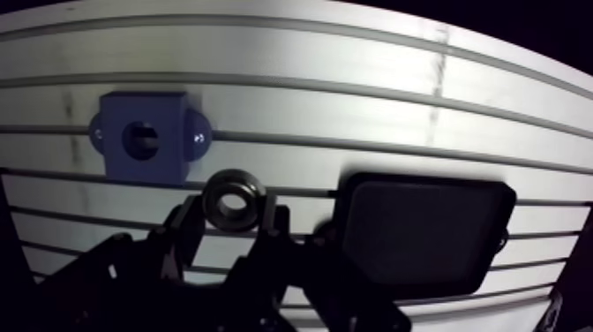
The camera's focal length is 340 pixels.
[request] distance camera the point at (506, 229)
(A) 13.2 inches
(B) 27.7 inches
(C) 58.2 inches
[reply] A
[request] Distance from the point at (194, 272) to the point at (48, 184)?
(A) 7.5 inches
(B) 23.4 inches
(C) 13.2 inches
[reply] A
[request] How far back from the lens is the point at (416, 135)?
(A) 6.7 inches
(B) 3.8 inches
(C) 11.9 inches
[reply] C
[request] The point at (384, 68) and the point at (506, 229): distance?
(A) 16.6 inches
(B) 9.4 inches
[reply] B
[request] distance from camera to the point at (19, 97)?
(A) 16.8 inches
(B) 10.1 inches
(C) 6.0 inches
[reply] B
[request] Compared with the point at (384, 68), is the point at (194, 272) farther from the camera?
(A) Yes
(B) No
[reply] A
